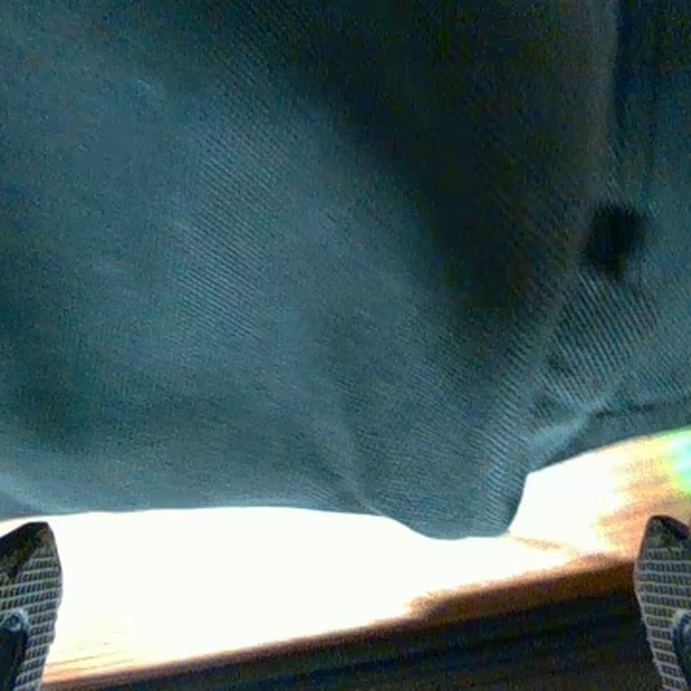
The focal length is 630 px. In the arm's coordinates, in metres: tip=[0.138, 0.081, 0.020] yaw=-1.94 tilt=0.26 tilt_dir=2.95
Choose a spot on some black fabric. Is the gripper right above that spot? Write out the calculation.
Black fabric: pixel (177, 252)
Going straight down, the gripper lands at: (337, 438)
Offset right in the picture ≈ -0.024 m
Offset up in the picture ≈ 0.037 m
Picture right, in the arm's axes = (cos(yaw), sin(yaw)) = (cos(-1.94), sin(-1.94)) = (-0.361, -0.933)
Picture up, in the arm's axes = (-sin(yaw), cos(yaw)) = (0.933, -0.361)
Move = offset right × picture right + offset up × picture up = -0.024 × (-0.361, -0.933) + 0.037 × (0.933, -0.361) = (0.043, 0.009) m
New position = tip + move = (0.138, 0.081) + (0.043, 0.009) = (0.181, 0.090) m
Length of the move = √(0.043² + 0.009²) = 0.044 m
Lined up (within 0.02 m)? 0.044 ≥ 0.02, so no
